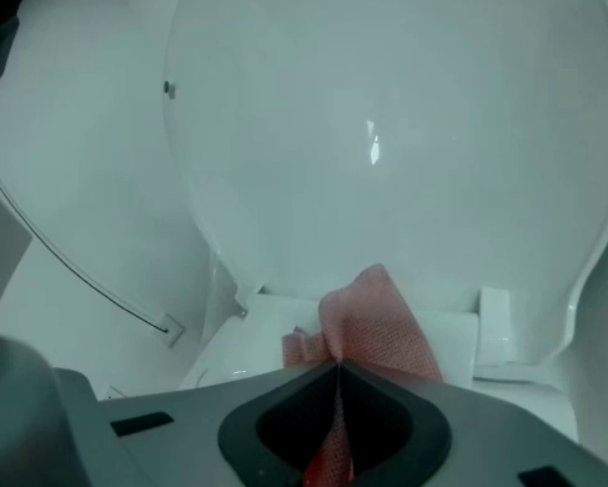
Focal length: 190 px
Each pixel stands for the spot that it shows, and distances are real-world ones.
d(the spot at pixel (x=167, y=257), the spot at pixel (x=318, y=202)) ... 28.5 inches.
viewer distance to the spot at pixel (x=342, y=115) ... 3.7 inches.
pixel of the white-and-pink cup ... Not found.
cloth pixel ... (x=370, y=322)
